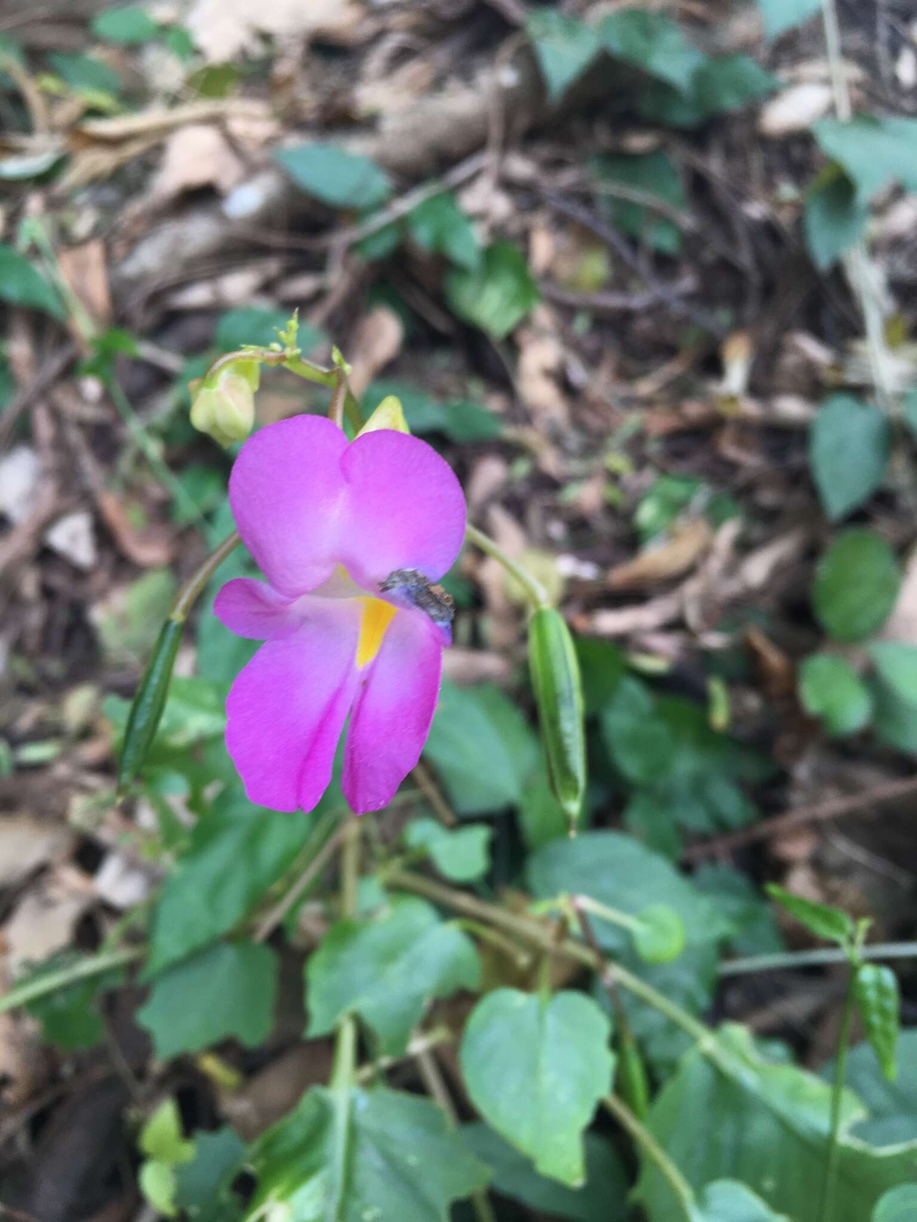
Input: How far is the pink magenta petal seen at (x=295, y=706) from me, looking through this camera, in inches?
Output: Around 3.5 in.
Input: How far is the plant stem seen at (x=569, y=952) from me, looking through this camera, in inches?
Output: Around 5.2 in.
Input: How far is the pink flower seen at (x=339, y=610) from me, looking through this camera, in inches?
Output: Around 3.7 in.
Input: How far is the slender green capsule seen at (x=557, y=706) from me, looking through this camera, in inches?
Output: Around 3.8 in.
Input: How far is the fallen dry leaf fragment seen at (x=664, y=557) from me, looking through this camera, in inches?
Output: Around 7.1 in.
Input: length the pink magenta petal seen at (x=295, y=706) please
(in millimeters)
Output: I'd say 18 mm.
